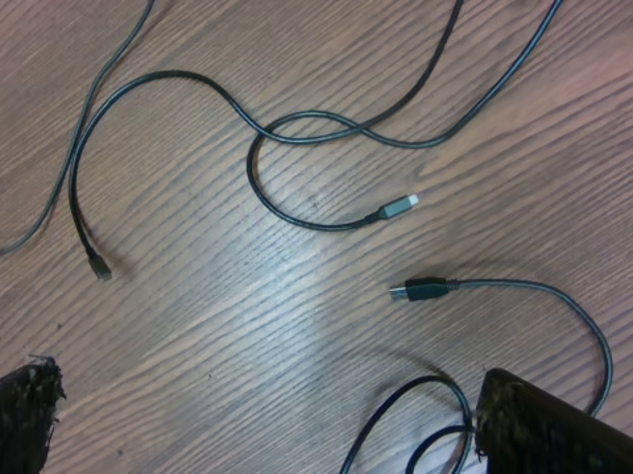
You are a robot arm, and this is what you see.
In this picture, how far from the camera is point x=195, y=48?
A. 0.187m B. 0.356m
B. 0.356m
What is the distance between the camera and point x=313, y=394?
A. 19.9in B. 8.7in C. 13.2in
C. 13.2in
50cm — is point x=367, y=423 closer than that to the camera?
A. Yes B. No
A. Yes
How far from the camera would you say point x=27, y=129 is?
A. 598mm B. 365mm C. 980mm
B. 365mm
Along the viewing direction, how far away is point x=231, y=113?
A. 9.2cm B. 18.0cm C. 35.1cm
C. 35.1cm
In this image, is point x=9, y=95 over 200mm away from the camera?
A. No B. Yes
B. Yes
